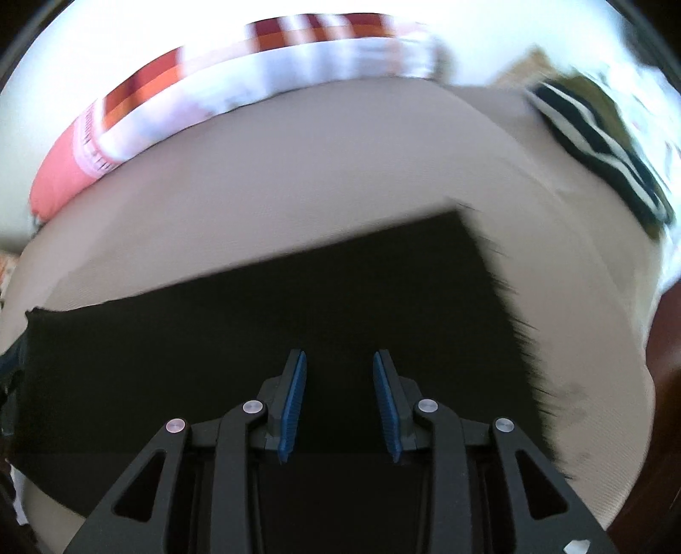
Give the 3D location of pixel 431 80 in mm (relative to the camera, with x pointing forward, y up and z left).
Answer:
(318, 354, -154)

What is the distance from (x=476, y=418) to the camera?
10.8cm

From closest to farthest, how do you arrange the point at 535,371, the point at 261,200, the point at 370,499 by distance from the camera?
the point at 370,499, the point at 535,371, the point at 261,200

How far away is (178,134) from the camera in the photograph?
1.010 ft

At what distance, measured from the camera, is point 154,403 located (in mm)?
125

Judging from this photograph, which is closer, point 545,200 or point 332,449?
point 332,449

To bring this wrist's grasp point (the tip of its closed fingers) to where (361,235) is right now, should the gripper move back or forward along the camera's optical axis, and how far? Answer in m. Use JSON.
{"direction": "forward", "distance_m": 0.040}

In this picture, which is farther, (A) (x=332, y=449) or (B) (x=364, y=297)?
(B) (x=364, y=297)

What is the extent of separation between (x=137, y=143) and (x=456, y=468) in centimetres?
51.3

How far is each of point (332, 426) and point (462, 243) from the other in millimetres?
135

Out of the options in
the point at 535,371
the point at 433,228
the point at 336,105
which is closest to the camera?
the point at 535,371

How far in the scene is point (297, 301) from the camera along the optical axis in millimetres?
150

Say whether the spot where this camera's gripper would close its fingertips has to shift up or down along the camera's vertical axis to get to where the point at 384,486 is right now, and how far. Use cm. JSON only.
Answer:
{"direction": "down", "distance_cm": 5.5}

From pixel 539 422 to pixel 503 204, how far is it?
0.161 m

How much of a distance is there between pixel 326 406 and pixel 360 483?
0.043 m

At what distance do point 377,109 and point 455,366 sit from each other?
0.946ft

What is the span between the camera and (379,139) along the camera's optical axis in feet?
0.733

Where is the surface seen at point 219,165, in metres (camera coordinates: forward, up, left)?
(0.236, 0.133, 0.128)

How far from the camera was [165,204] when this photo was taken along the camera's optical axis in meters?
0.221

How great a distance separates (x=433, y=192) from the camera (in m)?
0.183

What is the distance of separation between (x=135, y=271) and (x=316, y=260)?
0.170m

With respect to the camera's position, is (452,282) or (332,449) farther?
(452,282)

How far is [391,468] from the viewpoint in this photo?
0.102 metres

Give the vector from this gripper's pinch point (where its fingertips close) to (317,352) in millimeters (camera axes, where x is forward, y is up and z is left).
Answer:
(5, 5, 12)

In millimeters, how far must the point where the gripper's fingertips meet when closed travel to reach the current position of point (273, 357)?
37

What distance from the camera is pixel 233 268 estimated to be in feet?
0.553

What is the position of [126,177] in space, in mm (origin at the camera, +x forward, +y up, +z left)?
(280, 175, 330)
